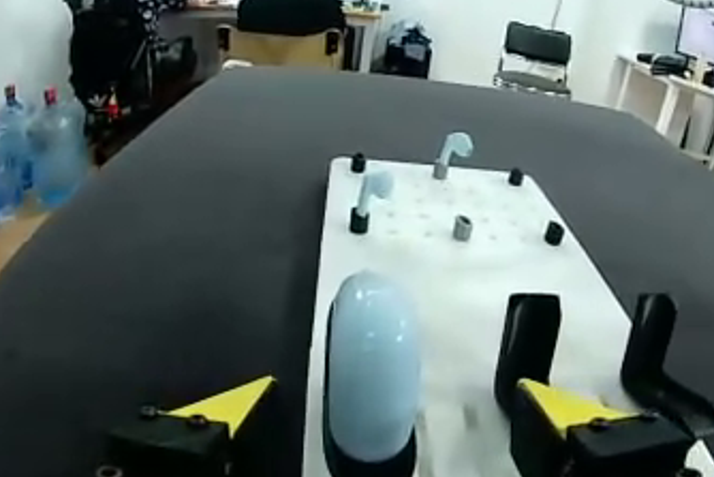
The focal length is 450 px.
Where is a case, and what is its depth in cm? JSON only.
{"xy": [370, 364], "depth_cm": 10.5}
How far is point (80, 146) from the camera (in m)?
1.509
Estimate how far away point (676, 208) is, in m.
0.364
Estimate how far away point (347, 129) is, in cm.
42.3
